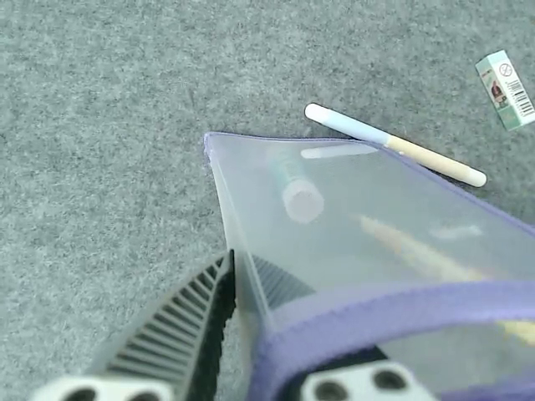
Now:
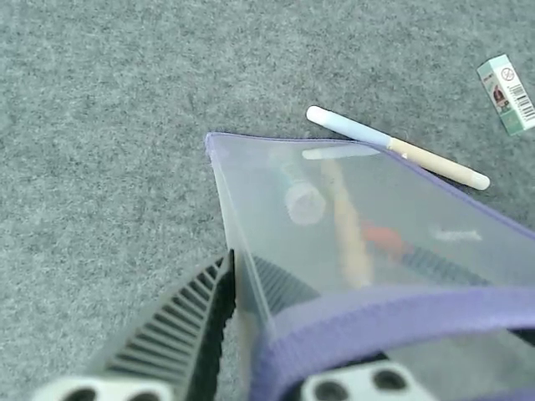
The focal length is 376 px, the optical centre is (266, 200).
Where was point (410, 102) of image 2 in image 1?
[409, 97]
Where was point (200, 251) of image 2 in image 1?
[200, 245]
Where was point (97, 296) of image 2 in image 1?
[99, 289]
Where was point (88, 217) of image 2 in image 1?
[90, 211]
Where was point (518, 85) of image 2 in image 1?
[516, 81]
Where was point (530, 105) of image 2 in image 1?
[527, 101]
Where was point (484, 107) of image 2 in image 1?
[482, 102]
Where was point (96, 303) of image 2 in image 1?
[99, 296]
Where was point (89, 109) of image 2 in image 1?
[91, 105]
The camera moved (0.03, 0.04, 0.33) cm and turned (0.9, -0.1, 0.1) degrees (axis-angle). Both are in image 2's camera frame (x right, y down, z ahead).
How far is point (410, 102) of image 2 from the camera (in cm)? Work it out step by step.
In image 1: (409, 97)
Lens distortion: small
Corrected for the turn = (409, 97) rotated by (-0.9, 0.1, -0.1) degrees = (409, 103)
Shift in x = 409 − 410 = -1 px, too small to triangulate
Depth by eye ≈ 28.8 cm
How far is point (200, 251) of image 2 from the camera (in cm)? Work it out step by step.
In image 1: (200, 245)
Lens distortion: small
Corrected for the turn = (200, 245) rotated by (-0.9, 0.1, -0.1) degrees = (201, 251)
Shift in x = 201 − 200 = 1 px, too small to triangulate
Depth by eye ≈ 25.8 cm
